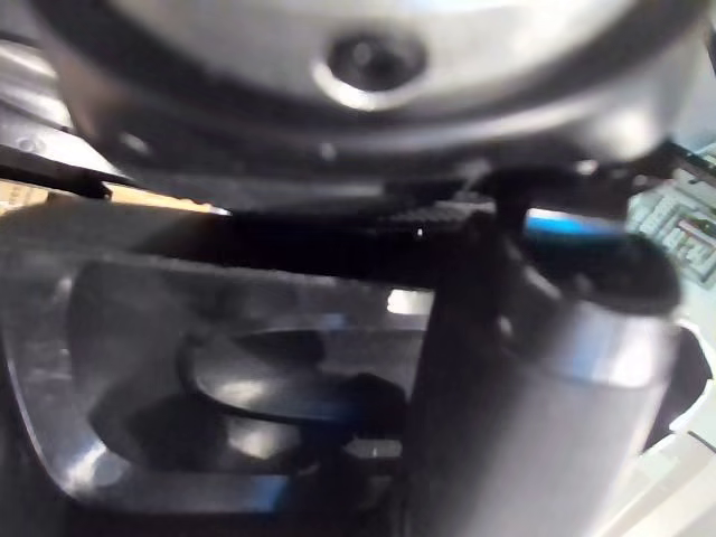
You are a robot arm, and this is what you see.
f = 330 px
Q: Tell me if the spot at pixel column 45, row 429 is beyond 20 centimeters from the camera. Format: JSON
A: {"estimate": false}
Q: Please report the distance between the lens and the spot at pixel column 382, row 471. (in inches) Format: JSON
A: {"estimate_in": 4.4}
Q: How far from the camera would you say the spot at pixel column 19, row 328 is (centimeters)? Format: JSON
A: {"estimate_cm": 8.4}
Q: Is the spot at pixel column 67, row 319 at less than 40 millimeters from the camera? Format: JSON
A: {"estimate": false}
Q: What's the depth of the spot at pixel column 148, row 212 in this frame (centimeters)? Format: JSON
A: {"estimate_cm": 10.2}
